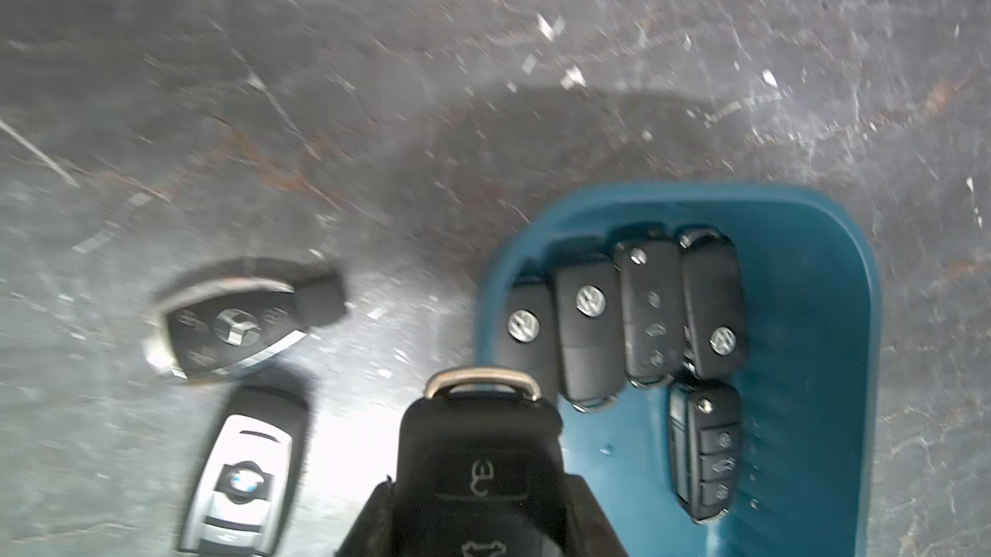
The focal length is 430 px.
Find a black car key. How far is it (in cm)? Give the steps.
Location: (704, 407)
Edge pixels: (705, 383), (705, 520)
Apparent size = 520 - 383 = 137 px
Actual size: about 6.9 cm
Distance from the camera = focal length * actual size / apparent size = 430 * 6.9 / 137 = 21.7 cm
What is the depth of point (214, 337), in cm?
16.5
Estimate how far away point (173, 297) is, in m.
0.174
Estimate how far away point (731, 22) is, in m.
0.219
